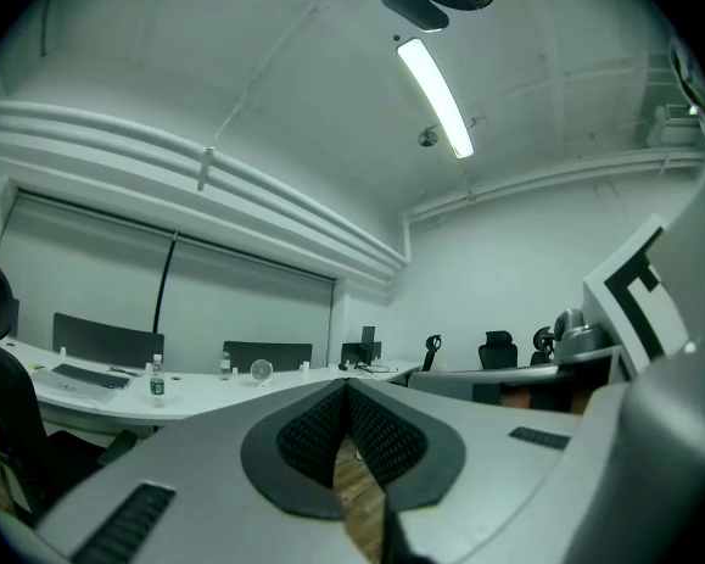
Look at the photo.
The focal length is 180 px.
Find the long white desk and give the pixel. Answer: <194, 396>
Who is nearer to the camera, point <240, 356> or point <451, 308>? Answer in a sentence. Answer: Pretty sure it's point <240, 356>.
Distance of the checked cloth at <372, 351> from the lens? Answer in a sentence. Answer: I don't see a checked cloth.
